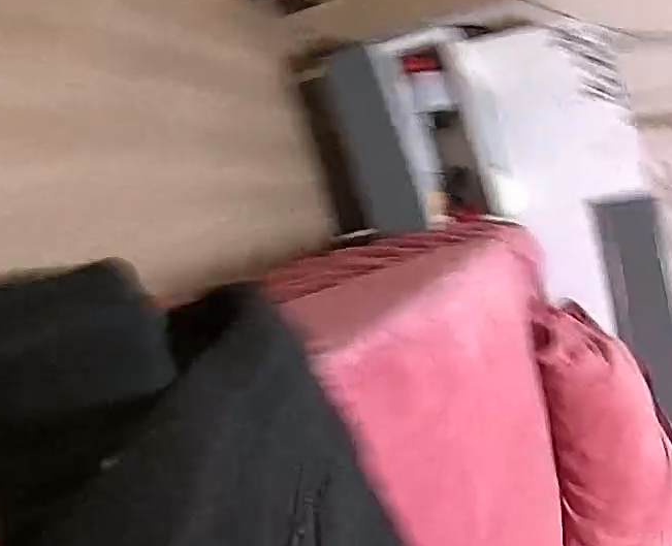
How far away does the point at 634,234 sit from the point where this was shot in m?
=> about 1.72 metres
Who is nearer to the camera, the point at 442,485 or the point at 246,109?
=> the point at 442,485
The point at 634,234 from the point at 442,485, distance in m?
=> about 1.54 metres
How much extra distance from the camera does the point at 466,79 have compared with the point at 184,123 in m?
=> about 0.51 metres
Work out how far the point at 417,159 is from the camera's viewpoint. Use m.
=> about 1.56 metres
